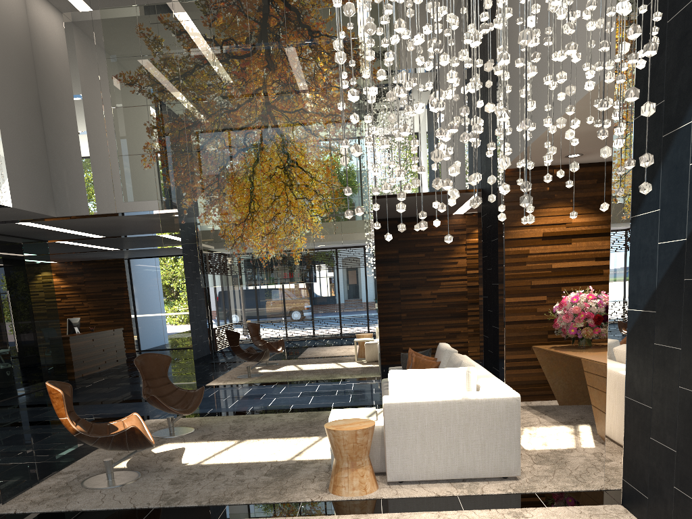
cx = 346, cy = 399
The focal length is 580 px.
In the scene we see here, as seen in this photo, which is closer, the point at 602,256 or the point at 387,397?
the point at 387,397

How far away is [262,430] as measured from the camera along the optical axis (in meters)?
6.63

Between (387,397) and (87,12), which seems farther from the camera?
(87,12)

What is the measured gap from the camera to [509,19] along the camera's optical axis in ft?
20.3

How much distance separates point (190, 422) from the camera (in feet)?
23.8

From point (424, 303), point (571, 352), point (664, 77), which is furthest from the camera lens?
point (424, 303)

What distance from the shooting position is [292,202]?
7424mm

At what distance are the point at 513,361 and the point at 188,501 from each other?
4.48 m

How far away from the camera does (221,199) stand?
746 cm

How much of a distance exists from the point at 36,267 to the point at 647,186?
11497 millimetres

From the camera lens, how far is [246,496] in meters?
4.48

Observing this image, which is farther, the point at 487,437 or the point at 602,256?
the point at 602,256

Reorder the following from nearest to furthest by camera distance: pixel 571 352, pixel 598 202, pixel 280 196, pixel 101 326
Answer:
pixel 571 352, pixel 598 202, pixel 280 196, pixel 101 326

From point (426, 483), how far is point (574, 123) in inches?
106

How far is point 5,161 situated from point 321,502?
6366mm

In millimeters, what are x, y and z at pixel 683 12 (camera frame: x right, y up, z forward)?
(1665, 1909, 2875)

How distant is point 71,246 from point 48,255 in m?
1.50

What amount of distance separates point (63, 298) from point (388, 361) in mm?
11341

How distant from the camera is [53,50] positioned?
8.07 metres

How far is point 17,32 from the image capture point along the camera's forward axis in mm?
7745

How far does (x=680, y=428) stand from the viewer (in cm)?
309

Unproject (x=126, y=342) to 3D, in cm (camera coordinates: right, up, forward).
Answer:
(-670, 174, 1774)

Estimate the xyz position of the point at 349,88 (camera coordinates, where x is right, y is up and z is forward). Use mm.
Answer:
(37, 3807, 7142)
